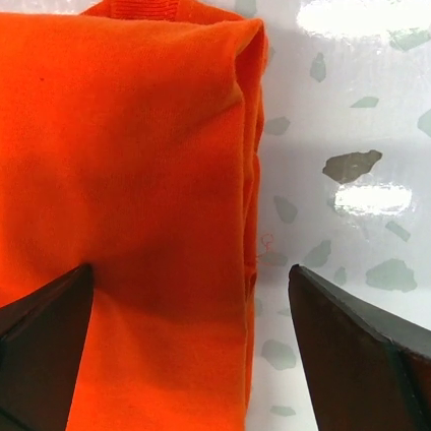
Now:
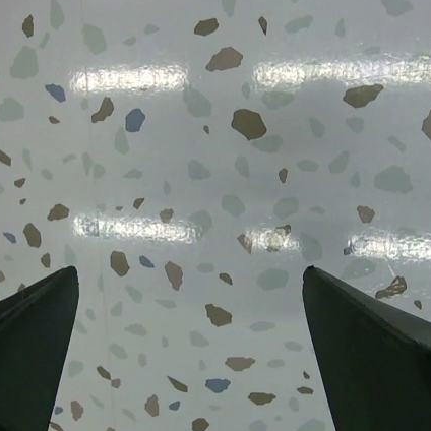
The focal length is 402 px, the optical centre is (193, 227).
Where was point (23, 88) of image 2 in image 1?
out of view
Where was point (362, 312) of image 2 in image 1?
on the gripper
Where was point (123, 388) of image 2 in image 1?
out of view
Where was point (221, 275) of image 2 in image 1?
hidden
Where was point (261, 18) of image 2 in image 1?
hidden
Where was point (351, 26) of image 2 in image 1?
[335, 65]
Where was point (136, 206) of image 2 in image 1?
hidden
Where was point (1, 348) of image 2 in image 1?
on the gripper
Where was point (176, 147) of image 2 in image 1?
hidden
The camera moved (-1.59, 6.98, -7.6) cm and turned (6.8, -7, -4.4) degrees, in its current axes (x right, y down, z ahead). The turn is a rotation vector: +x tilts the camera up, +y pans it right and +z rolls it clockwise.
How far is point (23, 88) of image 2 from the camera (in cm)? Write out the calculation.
In image 1: out of view, so can't triangulate
Estimated depth ≈ 26.2 cm
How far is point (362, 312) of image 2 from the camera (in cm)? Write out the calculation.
In image 1: it moves with the camera, so can't triangulate
Estimated depth ≈ 9.8 cm
